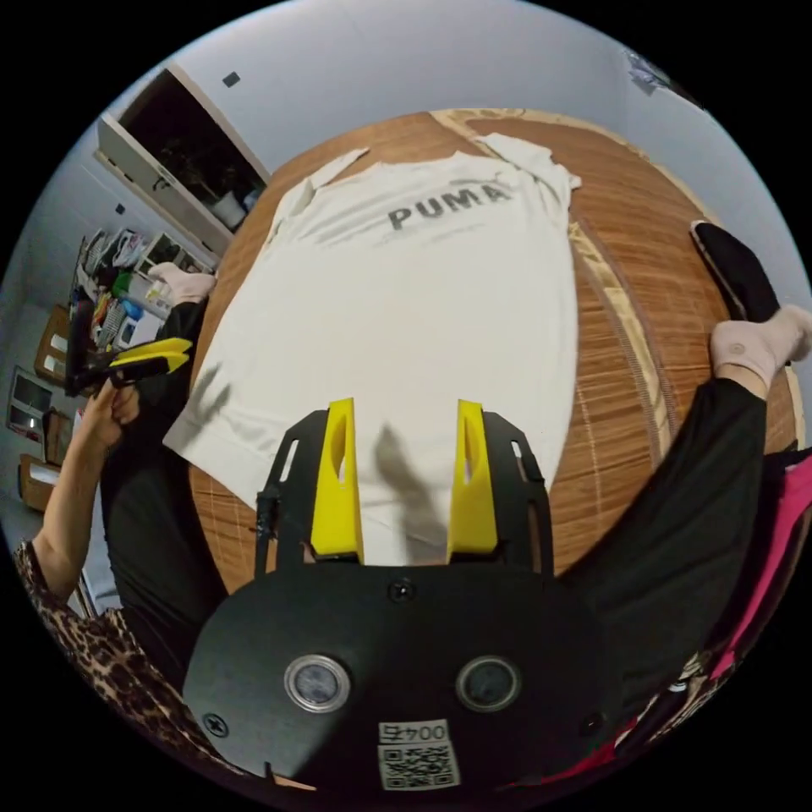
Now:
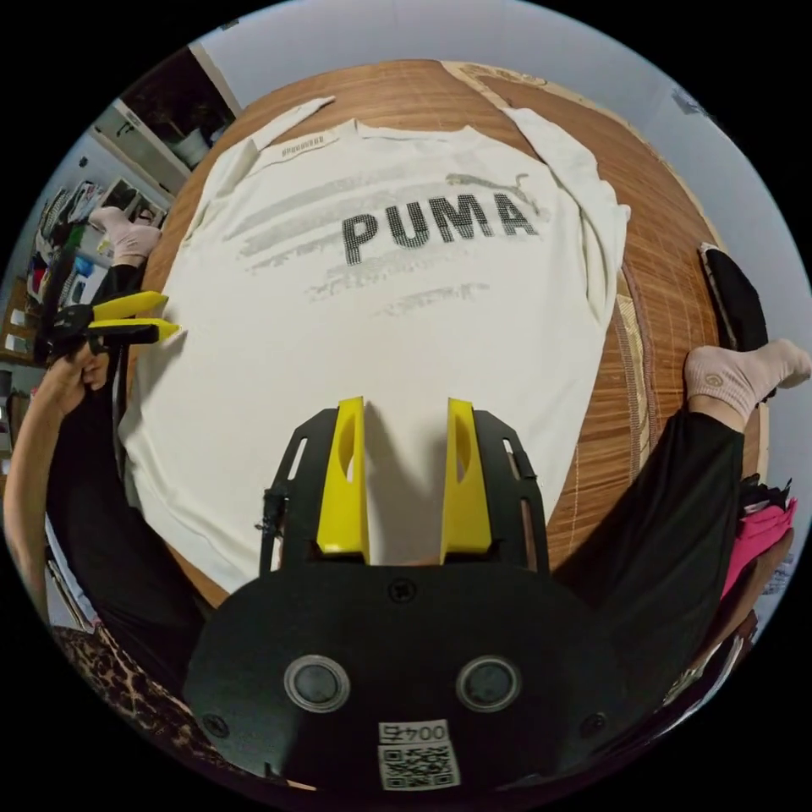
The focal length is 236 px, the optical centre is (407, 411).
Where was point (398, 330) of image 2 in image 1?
[434, 254]
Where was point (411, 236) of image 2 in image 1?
[433, 213]
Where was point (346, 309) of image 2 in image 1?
[397, 251]
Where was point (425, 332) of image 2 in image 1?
[452, 252]
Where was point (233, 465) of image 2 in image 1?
[307, 362]
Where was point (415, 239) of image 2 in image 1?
[436, 214]
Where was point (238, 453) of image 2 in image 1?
[313, 351]
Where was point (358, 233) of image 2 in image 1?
[398, 217]
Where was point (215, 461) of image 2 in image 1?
[289, 366]
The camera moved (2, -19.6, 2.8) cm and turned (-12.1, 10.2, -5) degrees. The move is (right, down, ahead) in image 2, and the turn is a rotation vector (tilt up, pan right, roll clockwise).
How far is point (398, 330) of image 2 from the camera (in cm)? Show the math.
In image 1: (434, 254)
Lens distortion: too large to triangulate
Depth by eye ~ 21.0 cm
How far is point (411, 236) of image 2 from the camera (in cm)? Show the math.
In image 1: (433, 213)
Lens distortion: too large to triangulate
Depth by eye ~ 21.2 cm
